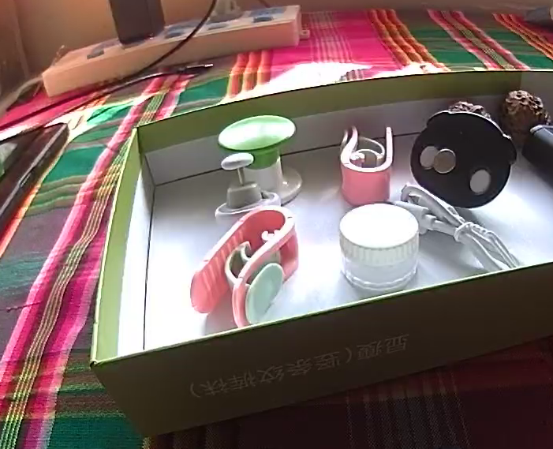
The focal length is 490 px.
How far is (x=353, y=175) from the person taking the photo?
0.652 ft

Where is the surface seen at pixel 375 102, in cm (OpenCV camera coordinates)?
(4.7, -6.2, 23.7)

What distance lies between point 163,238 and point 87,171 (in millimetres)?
106

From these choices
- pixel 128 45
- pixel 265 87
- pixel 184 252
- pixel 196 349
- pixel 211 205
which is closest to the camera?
pixel 196 349

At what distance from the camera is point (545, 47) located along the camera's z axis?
15.43 inches

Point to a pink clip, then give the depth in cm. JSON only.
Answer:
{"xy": [367, 170], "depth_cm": 19.5}

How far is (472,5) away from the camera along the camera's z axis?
50.8 cm

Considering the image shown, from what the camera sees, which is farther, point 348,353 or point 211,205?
point 211,205

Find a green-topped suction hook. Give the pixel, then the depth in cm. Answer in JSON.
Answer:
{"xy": [254, 151], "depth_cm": 19.9}

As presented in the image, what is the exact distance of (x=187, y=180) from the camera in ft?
0.795

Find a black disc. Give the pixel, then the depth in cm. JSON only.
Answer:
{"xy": [463, 159], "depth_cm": 19.2}

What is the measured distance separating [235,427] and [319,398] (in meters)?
0.027

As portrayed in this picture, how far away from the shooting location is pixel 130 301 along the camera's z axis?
0.159 meters

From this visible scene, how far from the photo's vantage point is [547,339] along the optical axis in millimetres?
137

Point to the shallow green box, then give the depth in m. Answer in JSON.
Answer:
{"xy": [280, 356], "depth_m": 0.120}

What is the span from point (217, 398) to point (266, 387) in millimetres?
14

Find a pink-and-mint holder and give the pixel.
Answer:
[248,265]

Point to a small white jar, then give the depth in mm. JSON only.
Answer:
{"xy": [379, 245], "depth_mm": 154}

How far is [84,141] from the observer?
32.2 cm

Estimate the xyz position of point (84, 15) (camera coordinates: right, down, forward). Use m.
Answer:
(-0.247, -0.275, 0.546)

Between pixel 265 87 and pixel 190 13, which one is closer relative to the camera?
pixel 265 87

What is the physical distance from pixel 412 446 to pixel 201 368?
6.1 cm

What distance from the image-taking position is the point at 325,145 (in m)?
0.248
